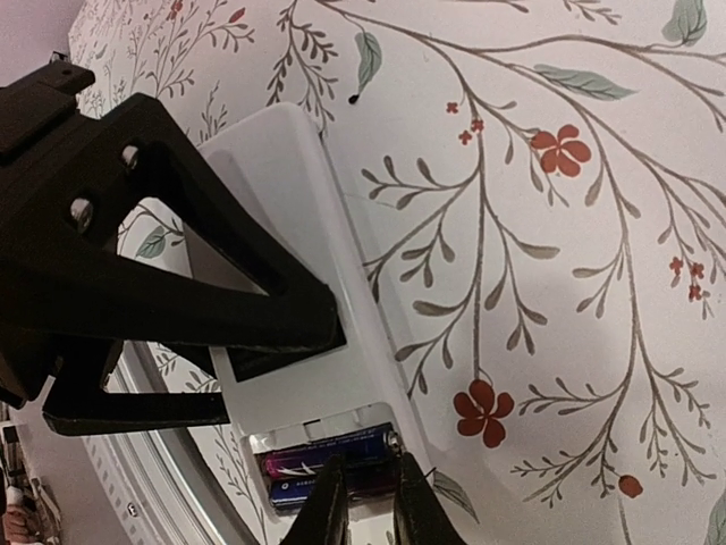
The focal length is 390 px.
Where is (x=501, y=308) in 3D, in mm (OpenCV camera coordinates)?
(36, 10, 97)

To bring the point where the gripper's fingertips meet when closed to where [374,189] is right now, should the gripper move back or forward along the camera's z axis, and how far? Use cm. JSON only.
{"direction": "forward", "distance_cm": 2.3}

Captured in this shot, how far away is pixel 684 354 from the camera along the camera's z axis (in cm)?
7.2

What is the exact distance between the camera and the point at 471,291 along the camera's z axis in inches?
3.97

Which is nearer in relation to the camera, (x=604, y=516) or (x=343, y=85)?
(x=604, y=516)

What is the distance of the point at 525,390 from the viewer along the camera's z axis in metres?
0.09

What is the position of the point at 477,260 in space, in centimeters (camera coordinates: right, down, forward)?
(3.0, -0.3, 10.0)

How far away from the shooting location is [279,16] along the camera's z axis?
0.14m

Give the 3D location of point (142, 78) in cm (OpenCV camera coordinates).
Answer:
(-14.4, -12.4, 20.2)

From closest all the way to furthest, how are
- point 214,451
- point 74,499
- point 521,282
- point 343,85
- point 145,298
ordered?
point 145,298
point 521,282
point 343,85
point 214,451
point 74,499

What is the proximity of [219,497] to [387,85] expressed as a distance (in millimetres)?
200

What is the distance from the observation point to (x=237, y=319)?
79 mm

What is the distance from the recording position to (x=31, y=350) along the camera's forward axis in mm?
75

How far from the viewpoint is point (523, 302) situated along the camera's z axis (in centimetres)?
9.4

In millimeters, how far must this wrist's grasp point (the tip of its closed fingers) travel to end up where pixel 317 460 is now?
17

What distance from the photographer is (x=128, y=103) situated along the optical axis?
0.255 ft

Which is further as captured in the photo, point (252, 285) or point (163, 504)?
point (163, 504)

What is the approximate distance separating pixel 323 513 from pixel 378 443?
34 mm

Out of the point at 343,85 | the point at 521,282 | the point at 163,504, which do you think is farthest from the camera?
the point at 163,504

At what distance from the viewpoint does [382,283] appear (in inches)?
4.48

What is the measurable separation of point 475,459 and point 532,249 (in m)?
0.06

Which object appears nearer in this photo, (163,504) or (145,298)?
(145,298)

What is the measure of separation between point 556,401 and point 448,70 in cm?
9.9

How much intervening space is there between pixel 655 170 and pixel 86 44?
1.573ft

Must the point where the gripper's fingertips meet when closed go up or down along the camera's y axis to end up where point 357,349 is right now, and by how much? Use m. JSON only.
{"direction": "up", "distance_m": 0.032}

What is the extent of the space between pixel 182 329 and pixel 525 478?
3.73 inches

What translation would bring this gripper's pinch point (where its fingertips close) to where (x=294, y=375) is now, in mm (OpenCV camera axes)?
(-21, -23, 10)
